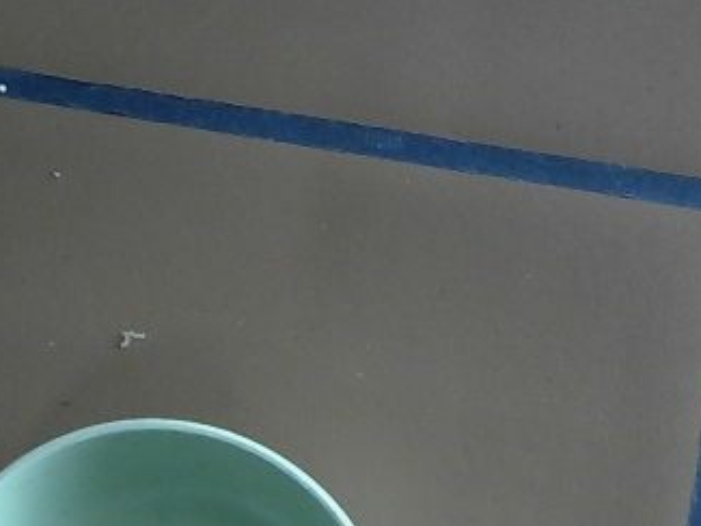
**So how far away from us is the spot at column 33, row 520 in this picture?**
0.296 m.

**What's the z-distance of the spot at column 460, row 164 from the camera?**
0.318 m.

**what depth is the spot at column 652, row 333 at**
0.305 m.

